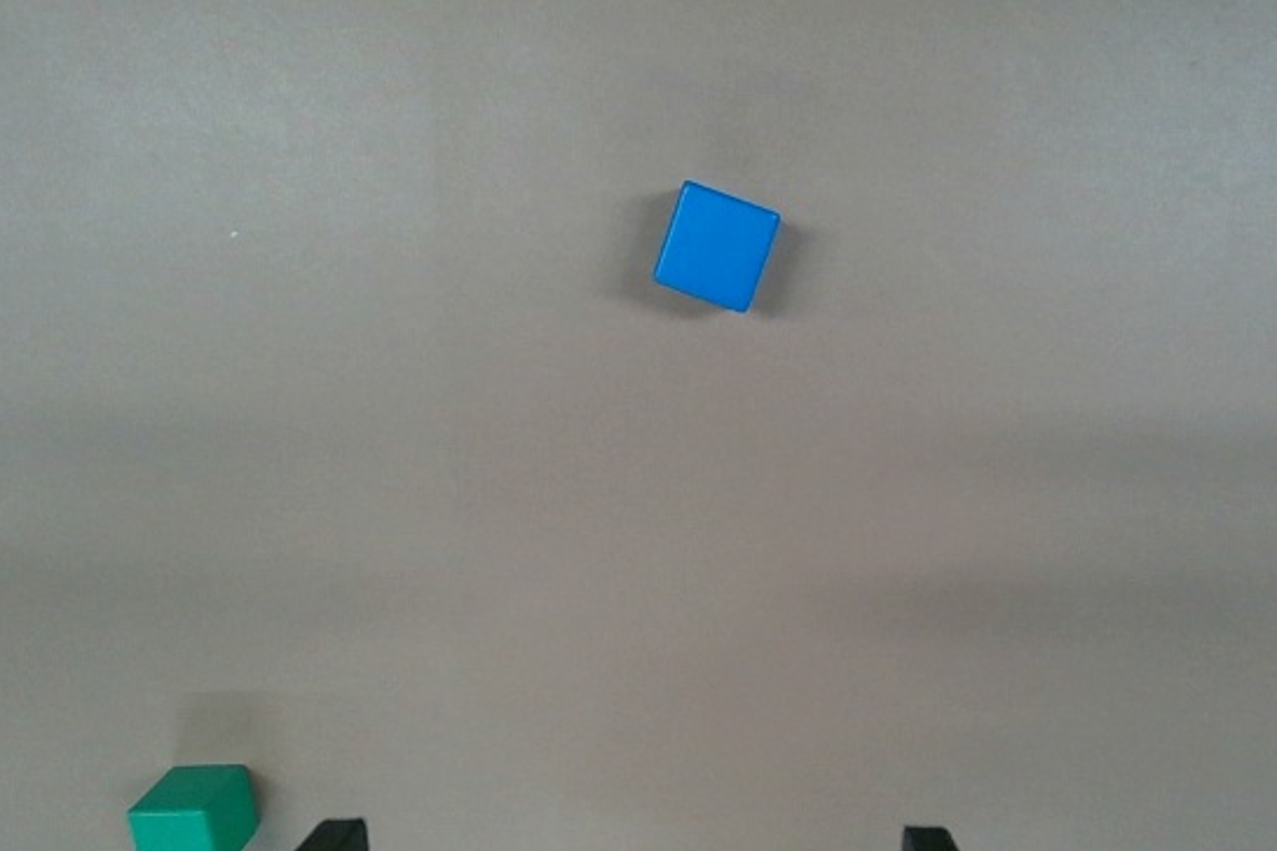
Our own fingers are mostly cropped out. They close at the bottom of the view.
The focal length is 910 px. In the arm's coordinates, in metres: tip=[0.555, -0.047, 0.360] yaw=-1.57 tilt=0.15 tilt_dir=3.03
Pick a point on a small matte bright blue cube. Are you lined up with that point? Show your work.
Small matte bright blue cube: at (722, 235)
Where the gripper would land: (689, 451)
Gap right in the image ~ 0.019 m
Gap up in the image ~ 0.116 m
Image right, in the arm's axes = (cos(yaw), sin(yaw)) = (cos(-1.57), sin(-1.57)) = (0.001, -1.000)
Image up, in the arm's axes = (-sin(yaw), cos(yaw)) = (1.000, 0.001)
Move = gap right * image right + gap up * image up = 0.019 * (0.001, -1.000) + 0.116 * (1.000, 0.001) = (0.116, -0.019) m
New position = tip + move = (0.555, -0.047) + (0.116, -0.019) = (0.671, -0.066) m
Length of the move = sqrt(0.116**2 + (-0.019)**2) = 0.118 m
Lined up (within 0.02 m)? 0.118 >= 0.02, so no
